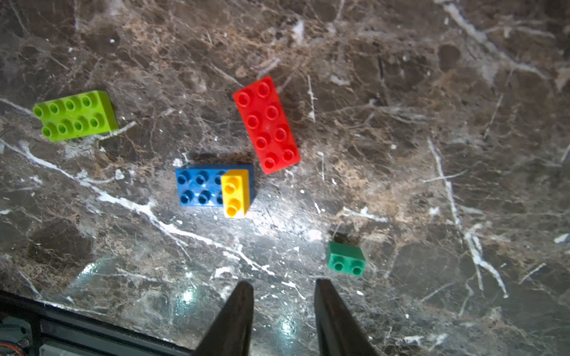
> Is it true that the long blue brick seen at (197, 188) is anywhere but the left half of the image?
no
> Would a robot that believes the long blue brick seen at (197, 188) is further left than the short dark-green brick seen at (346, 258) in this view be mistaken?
no
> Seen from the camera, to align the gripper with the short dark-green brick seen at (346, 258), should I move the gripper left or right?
right
